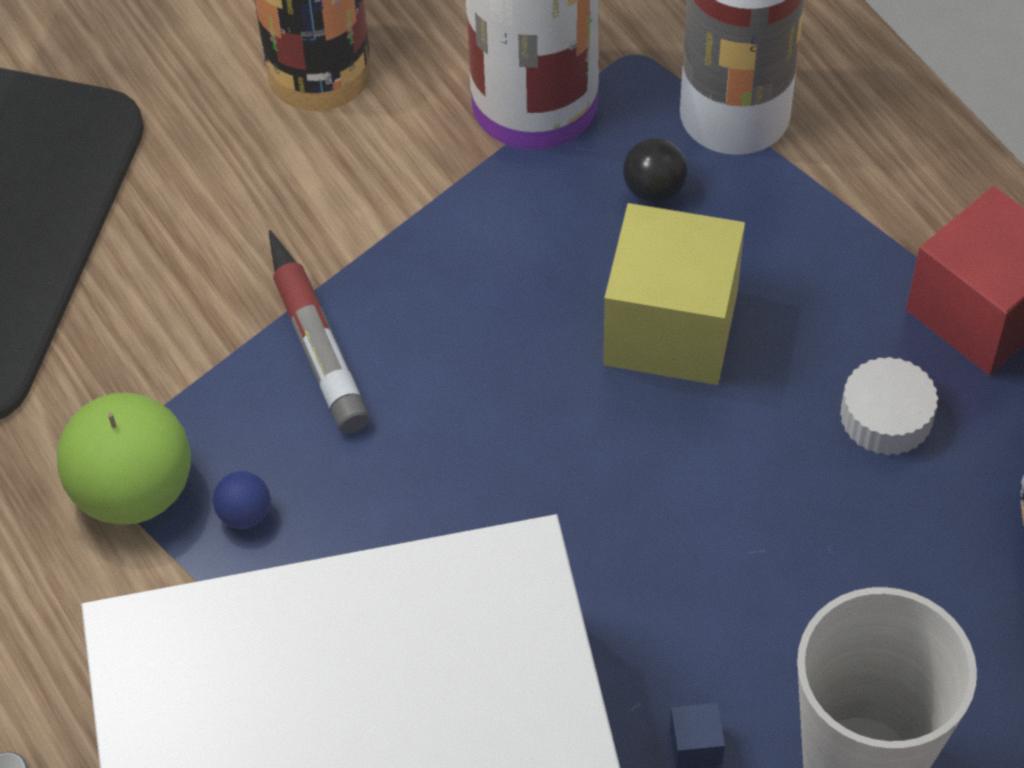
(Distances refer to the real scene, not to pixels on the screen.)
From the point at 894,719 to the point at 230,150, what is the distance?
476 mm

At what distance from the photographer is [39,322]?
3.890ft

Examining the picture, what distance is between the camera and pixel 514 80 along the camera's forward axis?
47.53 inches

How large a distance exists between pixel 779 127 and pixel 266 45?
0.914 ft

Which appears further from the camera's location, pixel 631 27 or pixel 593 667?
pixel 631 27

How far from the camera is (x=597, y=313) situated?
3.913ft

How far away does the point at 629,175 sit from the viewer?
1.21 m

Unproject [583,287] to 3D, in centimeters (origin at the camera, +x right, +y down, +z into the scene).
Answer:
(3.7, -5.0, 120.2)

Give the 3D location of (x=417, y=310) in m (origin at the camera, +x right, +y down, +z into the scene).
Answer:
(-0.049, -0.038, 1.196)

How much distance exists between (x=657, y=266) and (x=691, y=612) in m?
0.17

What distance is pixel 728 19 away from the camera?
1.16m

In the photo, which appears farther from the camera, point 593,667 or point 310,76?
point 310,76

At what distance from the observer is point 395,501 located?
113.4 centimetres

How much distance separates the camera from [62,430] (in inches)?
45.73

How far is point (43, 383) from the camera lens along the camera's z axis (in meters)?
1.18

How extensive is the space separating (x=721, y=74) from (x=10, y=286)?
383 mm

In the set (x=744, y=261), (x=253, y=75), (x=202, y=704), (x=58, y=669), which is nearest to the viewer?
(x=202, y=704)
